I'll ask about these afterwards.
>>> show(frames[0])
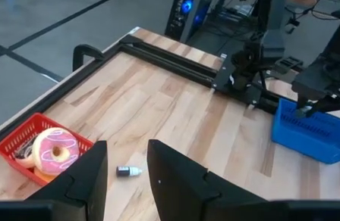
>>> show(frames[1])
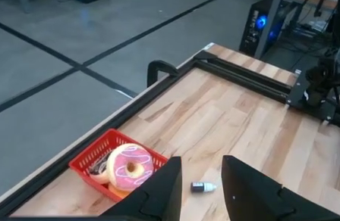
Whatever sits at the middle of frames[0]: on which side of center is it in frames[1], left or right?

right

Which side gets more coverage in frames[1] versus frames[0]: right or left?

left

